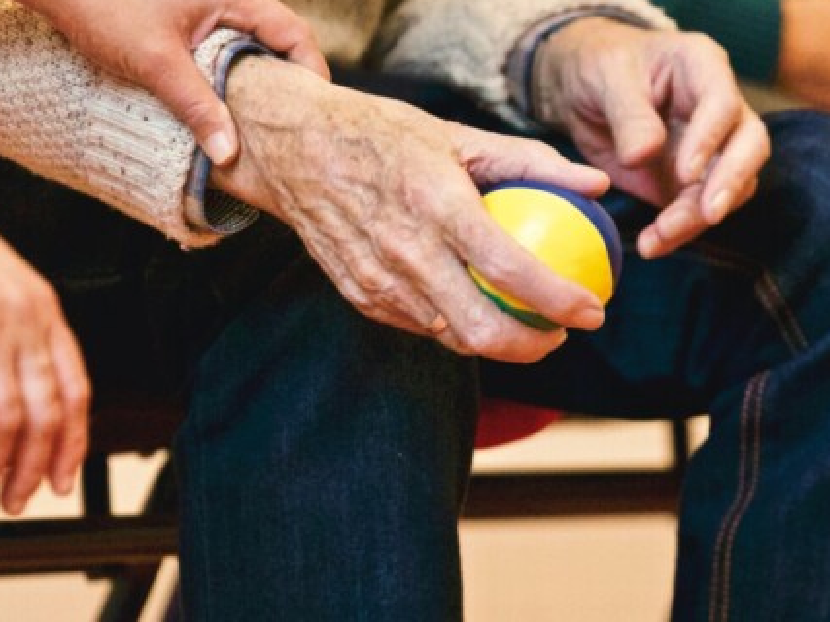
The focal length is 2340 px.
The distance from the camera to the blue and yellow ball at (554, 240) comes out to 93 cm.
The physical width of the blue and yellow ball at (554, 240) comes out to 6 cm.
